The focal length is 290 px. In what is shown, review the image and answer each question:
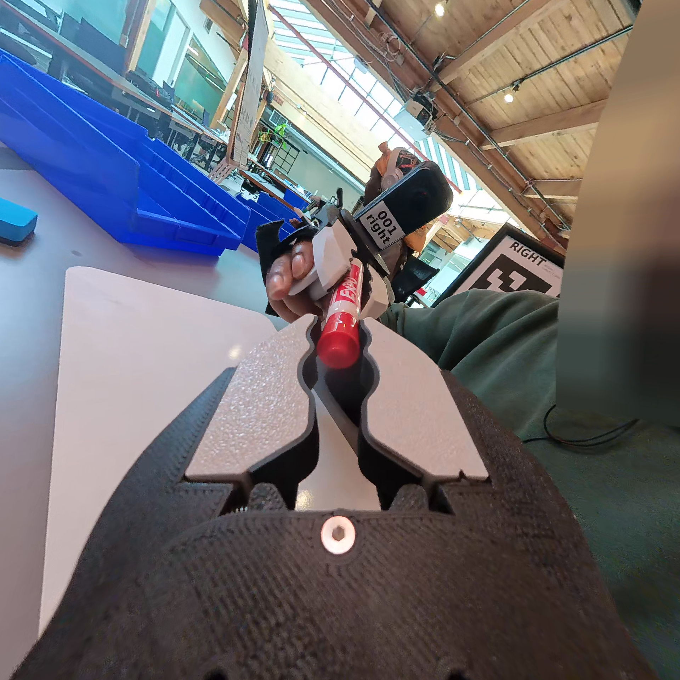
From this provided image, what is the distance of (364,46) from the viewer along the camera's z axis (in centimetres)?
403.9

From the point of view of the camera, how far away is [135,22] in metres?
3.68

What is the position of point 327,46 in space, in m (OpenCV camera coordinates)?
(-0.208, -4.997, 4.852)

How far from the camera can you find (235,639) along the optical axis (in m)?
0.04

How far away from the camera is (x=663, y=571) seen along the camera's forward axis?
17.7cm

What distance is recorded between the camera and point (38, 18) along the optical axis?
3520 mm

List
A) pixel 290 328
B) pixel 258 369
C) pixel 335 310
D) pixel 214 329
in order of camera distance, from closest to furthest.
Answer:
pixel 258 369, pixel 290 328, pixel 335 310, pixel 214 329

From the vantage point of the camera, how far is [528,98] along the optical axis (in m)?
3.63

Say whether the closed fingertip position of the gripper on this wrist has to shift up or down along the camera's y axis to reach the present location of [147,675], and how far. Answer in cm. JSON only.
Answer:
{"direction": "down", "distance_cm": 5.1}

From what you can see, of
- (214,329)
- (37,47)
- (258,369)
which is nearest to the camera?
(258,369)

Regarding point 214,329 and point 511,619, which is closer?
point 511,619

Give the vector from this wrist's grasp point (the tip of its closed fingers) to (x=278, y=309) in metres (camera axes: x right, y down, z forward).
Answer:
(-0.055, -0.020, 0.117)

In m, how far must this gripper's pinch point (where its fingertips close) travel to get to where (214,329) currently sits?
0.24

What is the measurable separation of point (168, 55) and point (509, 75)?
5.18m

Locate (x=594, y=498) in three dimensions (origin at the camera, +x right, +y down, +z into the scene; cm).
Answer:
(19.6, 12.2, 22.0)

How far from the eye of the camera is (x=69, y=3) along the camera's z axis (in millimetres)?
3680

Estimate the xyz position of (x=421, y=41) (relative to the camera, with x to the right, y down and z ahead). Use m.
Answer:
(1.103, -4.011, 3.840)

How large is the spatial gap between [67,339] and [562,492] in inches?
15.94

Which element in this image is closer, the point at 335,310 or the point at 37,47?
the point at 335,310

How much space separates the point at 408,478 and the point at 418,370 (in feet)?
0.12

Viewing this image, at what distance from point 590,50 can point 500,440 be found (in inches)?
177.08

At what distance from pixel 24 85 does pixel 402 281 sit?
1.18m

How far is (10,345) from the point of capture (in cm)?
18.4

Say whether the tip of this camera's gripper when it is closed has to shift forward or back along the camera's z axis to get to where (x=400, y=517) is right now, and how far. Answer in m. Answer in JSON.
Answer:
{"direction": "back", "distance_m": 0.092}

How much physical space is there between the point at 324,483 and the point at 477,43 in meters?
4.90

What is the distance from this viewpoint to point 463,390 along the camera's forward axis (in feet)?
0.28

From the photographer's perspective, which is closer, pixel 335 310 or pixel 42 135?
pixel 335 310
